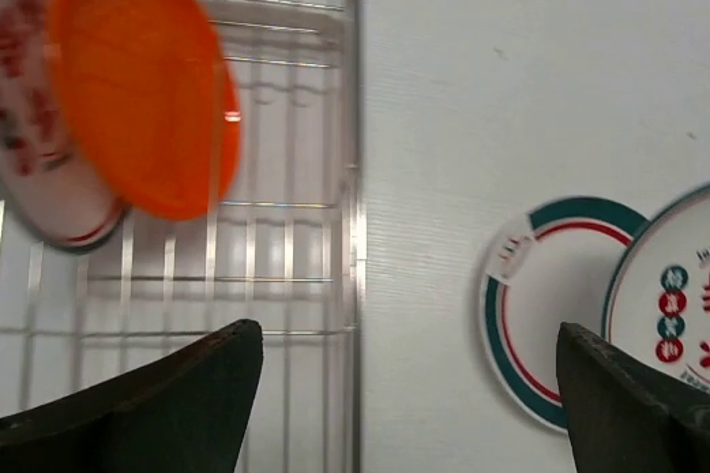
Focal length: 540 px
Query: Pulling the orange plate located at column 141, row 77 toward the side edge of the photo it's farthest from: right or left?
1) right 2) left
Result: 1
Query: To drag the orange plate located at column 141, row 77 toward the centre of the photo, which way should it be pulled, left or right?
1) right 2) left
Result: 1
